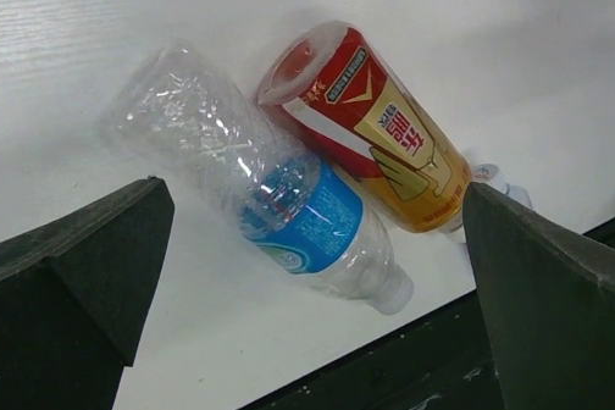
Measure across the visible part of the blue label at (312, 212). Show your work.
Physical span ≈ 5.9 cm
Endpoints: (270, 255), (344, 182)
Apparent span = sqrt((344 - 270)^2 + (255 - 182)^2) = 104 px
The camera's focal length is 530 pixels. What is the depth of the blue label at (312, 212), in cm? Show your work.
Distance = focal length * physical span / apparent span = 530 * 5.9 / 104 = 30.1 cm
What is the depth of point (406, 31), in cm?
39.4
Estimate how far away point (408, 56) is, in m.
0.397
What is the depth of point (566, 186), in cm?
50.6
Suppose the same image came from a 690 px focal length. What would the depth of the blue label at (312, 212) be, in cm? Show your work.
Distance = focal length * physical span / apparent span = 690 * 5.9 / 104 = 39.1 cm
